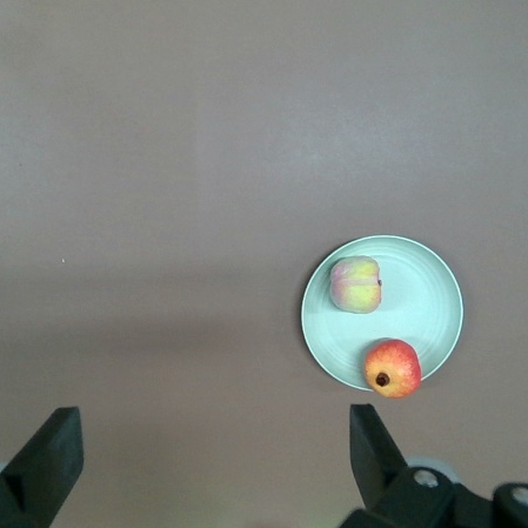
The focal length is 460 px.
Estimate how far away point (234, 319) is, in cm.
67.1
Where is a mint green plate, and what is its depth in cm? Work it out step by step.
Pixel: (420, 311)
Endpoints: (302, 327), (460, 294)
Size in the image = sqrt((460 - 302)^2 + (327 - 294)^2) = 161 px
Physical size ≈ 22.3 cm
Distance = focal length * physical size / size in the image = 460 * 22.3 / 161 = 63.7 cm
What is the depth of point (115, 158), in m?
0.654
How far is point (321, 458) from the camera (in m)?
0.688
